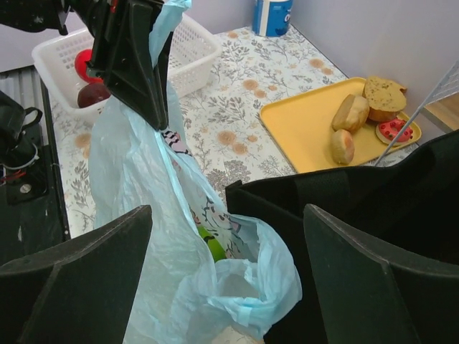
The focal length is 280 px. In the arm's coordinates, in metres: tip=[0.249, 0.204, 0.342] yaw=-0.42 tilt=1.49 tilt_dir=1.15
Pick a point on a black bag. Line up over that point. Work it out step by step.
Black bag: at (404, 203)
Spot straight below the gripper: (224, 314)
Gap right in the image ≈ 0.167 m
Gap up in the image ≈ 0.059 m
Image right, in the arm's axes = (cos(yaw), sin(yaw)) = (cos(-0.42), sin(-0.42)) = (0.913, -0.408)
Image up, in the arm's axes = (-sin(yaw), cos(yaw)) = (0.408, 0.913)
Move = gap right * image right + gap up * image up = 0.167 * (0.913, -0.408) + 0.059 * (0.408, 0.913) = (0.177, -0.014) m
New position = tip + move = (0.249, 0.204) + (0.177, -0.014) = (0.426, 0.190) m
Distance to move = sqrt(0.177^2 + (-0.014)^2) = 0.178 m
Lined up to begin with (within 0.02 m)? 0.178 >= 0.02, so no
